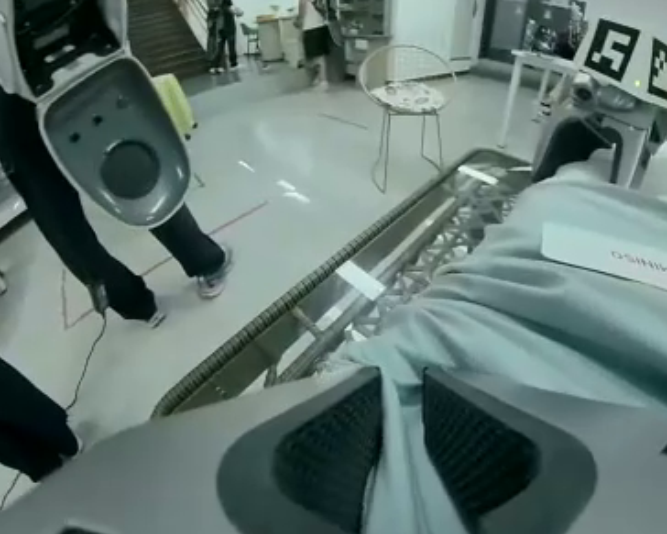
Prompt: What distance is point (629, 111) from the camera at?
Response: 0.14 meters

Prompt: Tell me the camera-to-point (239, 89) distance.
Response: 3.06 meters

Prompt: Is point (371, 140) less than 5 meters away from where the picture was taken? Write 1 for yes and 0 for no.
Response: 1

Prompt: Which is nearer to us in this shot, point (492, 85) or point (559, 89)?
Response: point (559, 89)

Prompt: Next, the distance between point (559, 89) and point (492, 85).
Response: 1.56 meters

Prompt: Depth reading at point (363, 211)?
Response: 1.42 meters

